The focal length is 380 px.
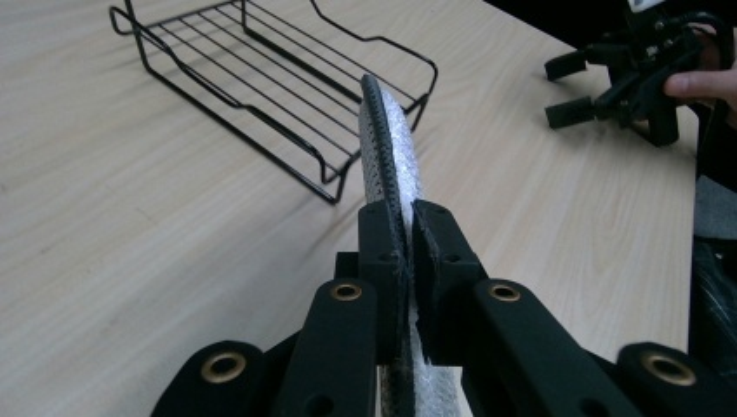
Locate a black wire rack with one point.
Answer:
(280, 96)

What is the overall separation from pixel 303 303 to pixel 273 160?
0.110 m

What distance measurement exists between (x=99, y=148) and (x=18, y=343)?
0.126m

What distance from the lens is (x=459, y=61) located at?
42.5 centimetres

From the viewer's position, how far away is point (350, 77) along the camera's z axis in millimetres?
358

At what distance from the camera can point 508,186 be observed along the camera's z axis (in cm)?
31.6

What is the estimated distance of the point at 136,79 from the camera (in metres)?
0.292

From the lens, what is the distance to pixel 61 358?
0.569 ft

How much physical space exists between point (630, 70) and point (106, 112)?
449mm

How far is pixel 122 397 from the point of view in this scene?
170 mm

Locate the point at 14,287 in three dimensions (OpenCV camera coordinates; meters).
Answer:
(-0.176, 0.039, 0.187)

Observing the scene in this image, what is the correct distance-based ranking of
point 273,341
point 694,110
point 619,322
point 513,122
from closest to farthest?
point 273,341 → point 619,322 → point 513,122 → point 694,110

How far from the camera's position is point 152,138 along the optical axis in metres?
0.261

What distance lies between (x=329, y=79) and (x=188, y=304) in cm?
23.1

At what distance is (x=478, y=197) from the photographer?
0.300 meters

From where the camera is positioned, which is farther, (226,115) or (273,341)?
(226,115)

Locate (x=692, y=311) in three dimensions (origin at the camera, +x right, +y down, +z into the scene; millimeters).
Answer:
(291, 93, 336)

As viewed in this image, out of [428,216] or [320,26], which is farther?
[320,26]
